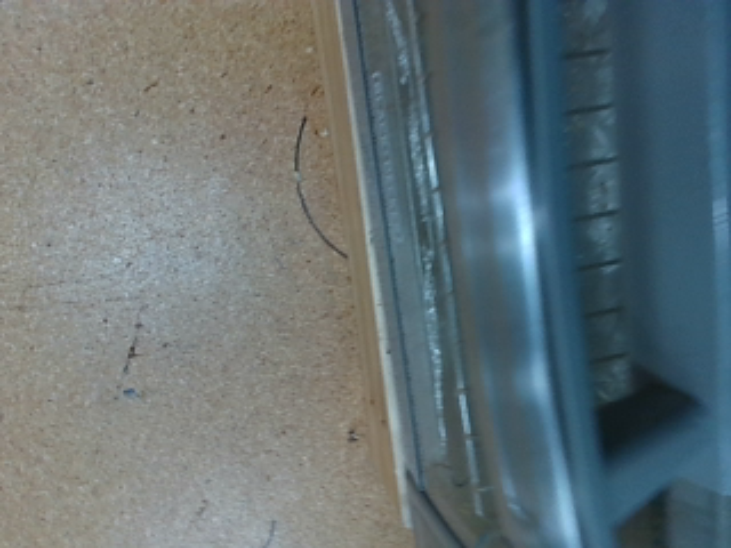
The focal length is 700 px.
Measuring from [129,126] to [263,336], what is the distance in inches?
4.79

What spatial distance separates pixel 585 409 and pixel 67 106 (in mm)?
287

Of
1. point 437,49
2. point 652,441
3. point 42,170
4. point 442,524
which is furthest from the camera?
point 42,170

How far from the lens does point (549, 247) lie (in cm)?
10.4

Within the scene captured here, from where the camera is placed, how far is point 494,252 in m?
0.109

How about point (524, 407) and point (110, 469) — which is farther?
point (110, 469)

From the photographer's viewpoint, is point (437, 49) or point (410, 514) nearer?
point (437, 49)

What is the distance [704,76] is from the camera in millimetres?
124

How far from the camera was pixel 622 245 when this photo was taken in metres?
0.151

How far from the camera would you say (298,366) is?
0.372 metres

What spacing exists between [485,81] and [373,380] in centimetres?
26.7

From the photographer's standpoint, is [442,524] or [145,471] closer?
[442,524]

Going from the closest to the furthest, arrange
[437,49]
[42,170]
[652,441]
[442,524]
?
[437,49], [652,441], [442,524], [42,170]

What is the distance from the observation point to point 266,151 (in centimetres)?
34.3

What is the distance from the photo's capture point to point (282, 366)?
370mm

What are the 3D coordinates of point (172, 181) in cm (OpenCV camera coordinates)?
(-9.8, -4.3, 33.7)

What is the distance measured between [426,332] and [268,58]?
6.01 inches

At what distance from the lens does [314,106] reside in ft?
1.128

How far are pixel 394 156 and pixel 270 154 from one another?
10.1cm

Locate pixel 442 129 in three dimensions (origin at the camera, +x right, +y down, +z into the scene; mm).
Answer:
(11, -23, 114)

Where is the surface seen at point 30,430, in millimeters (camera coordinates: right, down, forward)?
(-171, 79, 349)

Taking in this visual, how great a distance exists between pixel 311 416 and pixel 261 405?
28 millimetres

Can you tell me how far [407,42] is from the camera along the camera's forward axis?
24.3 centimetres
